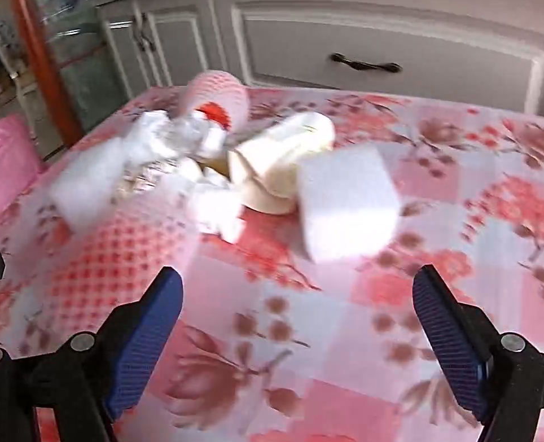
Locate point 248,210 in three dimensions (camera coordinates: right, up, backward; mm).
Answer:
(-20, 9, -296)

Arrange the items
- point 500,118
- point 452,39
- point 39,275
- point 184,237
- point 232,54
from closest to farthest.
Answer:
point 184,237 < point 39,275 < point 500,118 < point 452,39 < point 232,54

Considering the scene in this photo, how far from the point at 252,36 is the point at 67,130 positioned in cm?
109.1

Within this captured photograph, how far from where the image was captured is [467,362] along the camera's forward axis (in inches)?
2.82

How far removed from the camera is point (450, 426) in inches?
5.73

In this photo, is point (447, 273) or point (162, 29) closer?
point (447, 273)

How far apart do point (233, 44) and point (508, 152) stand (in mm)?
609

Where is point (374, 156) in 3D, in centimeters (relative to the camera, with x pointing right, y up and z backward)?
(7.2, 4.5, -23.6)

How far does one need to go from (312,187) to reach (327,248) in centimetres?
4.2

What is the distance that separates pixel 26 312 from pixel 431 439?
326mm

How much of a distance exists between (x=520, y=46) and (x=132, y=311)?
19.16 inches

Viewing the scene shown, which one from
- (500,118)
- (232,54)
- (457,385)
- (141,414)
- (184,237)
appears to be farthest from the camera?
(232,54)

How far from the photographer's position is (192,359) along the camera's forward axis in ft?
0.68

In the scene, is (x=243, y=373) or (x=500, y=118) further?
(x=500, y=118)

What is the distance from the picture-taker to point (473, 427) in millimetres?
141

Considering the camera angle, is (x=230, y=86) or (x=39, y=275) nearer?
(x=39, y=275)

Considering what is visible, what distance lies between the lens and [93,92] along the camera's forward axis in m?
1.37

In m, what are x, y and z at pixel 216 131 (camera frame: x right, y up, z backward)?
(-0.046, 0.072, -0.275)

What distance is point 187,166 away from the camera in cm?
27.6

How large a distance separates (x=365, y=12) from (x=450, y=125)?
250 millimetres

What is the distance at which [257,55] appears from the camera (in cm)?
67.0

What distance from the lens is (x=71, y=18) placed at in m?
1.13

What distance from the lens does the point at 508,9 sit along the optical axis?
11.59 inches
